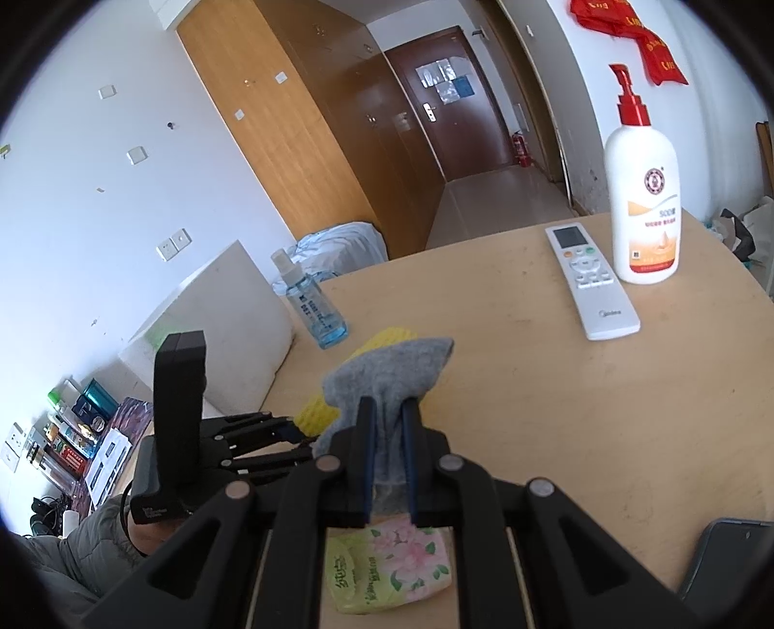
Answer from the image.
Suppose a coordinate system puts the blue spray bottle at x=320, y=317 at a higher x than the white remote. Toward which image side, right or left, does x increase? -> left
If you counted objects on each side of the photo's vertical midline, which side's count, left or right, would include the white remote? -> right
If the blue spray bottle at x=320, y=317 were perfectly sharp in this shot, would any blur on the white remote come from it being in front of the focus or behind the focus? -> in front of the focus
A robot ignoring depth compares the image sizes of the blue spray bottle at x=320, y=317 and the white remote. Would it overestimate or underestimate the true size of the blue spray bottle at x=320, y=317 relative to the white remote? -> underestimate
